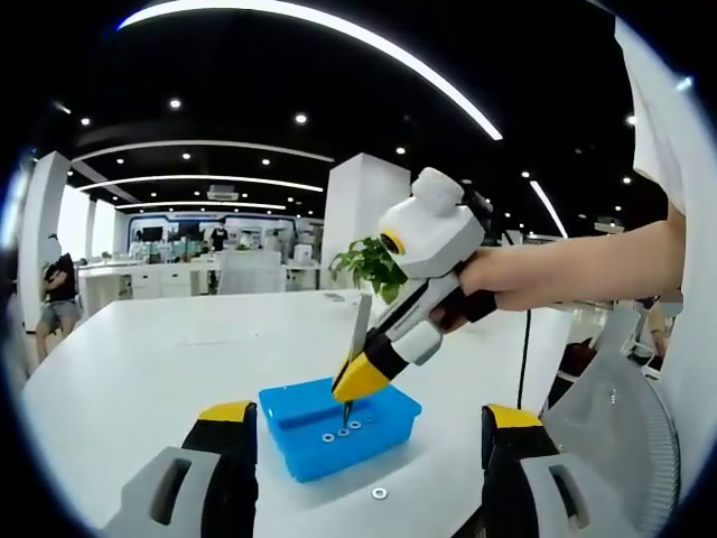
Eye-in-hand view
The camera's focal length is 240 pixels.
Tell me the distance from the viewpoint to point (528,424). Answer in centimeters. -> 7.6 cm
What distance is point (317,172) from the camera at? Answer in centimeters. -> 407.0 cm
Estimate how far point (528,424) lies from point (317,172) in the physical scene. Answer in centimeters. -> 478.6 cm
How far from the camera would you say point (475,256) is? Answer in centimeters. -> 17.3 cm
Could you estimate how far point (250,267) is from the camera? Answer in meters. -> 1.560 m
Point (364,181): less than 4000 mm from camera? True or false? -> True
